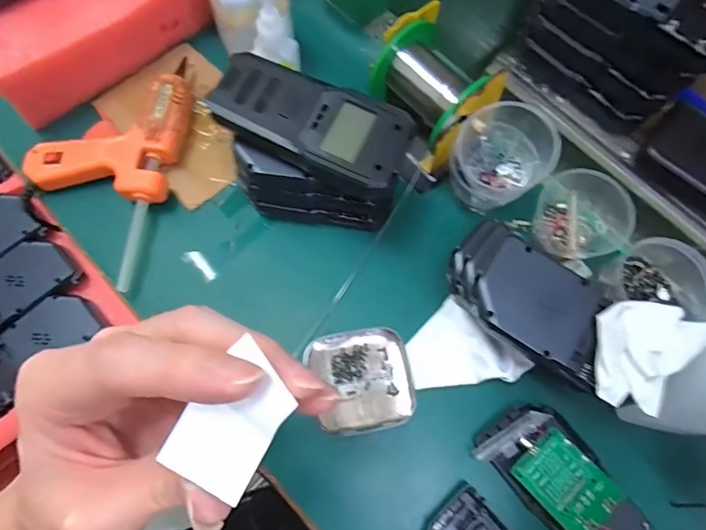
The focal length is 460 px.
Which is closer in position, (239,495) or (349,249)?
(239,495)

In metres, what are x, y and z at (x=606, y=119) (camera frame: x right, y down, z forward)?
(0.185, -0.106, 0.338)

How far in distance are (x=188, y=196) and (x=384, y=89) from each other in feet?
0.588

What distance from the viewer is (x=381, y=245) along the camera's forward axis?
0.367m

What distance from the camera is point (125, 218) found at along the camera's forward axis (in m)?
0.353

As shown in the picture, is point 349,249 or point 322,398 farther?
point 349,249

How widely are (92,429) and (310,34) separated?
1.320ft

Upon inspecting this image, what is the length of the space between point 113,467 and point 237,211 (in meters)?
0.239

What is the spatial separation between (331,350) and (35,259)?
0.284 meters

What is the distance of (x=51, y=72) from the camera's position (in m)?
0.351

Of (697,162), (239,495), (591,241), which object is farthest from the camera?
(591,241)

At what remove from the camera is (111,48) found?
375 millimetres

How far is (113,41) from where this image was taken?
373mm

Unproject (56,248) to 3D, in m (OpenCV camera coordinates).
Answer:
(-0.270, -0.015, 0.423)

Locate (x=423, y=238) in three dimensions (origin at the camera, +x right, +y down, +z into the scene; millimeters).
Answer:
(57, -21, 375)

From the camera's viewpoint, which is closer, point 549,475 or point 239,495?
point 239,495

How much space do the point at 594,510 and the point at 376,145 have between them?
10.53 inches

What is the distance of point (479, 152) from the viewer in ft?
1.170

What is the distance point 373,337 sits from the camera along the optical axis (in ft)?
1.132

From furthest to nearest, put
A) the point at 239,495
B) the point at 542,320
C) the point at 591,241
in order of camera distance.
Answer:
the point at 591,241, the point at 542,320, the point at 239,495

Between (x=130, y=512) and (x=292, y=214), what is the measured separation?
24.4cm

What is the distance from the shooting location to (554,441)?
31.0 centimetres

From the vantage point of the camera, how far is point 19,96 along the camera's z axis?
1.157 ft
